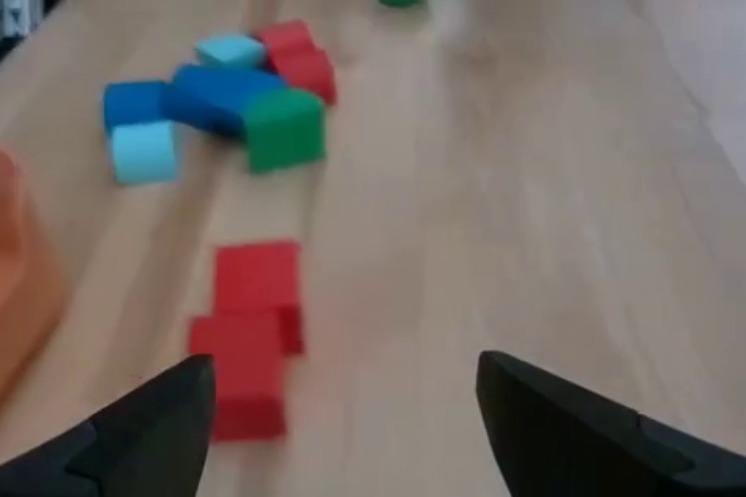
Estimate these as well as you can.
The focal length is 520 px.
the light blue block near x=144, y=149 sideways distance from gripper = 84 millimetres to the left
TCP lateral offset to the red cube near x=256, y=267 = 25 millimetres to the left
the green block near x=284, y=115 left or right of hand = Left
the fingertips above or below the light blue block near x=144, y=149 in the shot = Below
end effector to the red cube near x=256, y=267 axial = 67 millimetres
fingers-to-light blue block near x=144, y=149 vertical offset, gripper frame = 31 millimetres up
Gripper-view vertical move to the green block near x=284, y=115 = Up
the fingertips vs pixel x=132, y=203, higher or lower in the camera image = Lower
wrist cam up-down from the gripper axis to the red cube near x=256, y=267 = 1 millimetre up
